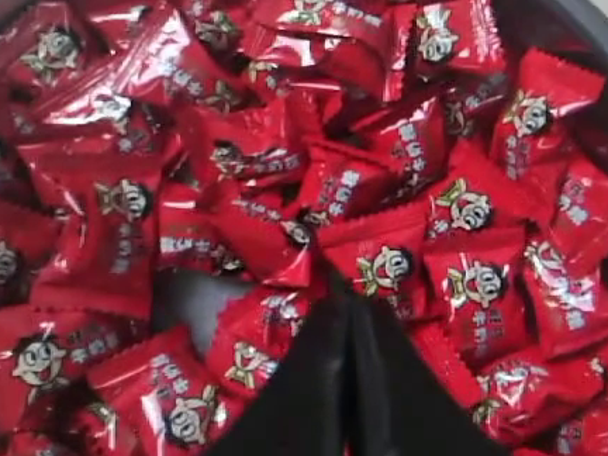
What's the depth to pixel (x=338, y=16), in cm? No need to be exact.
Approximately 18 cm

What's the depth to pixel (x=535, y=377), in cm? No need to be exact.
Approximately 18 cm

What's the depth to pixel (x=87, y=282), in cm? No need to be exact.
Approximately 19 cm

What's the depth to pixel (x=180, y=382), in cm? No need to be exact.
Approximately 19 cm

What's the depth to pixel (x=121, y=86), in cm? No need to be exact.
Approximately 20 cm

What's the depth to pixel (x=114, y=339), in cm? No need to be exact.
Approximately 20 cm

